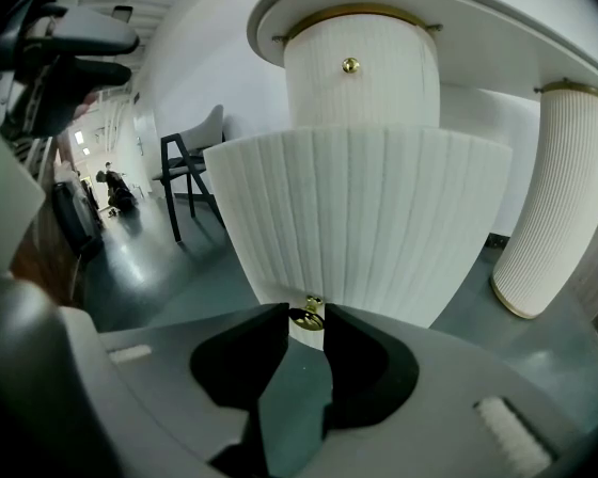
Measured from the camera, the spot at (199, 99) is 933mm away.
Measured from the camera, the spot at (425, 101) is 181mm away.
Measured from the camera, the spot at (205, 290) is 619mm away.
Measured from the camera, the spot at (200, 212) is 1294mm away.
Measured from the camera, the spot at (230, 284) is 638mm away.
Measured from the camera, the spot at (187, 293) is 609mm away.
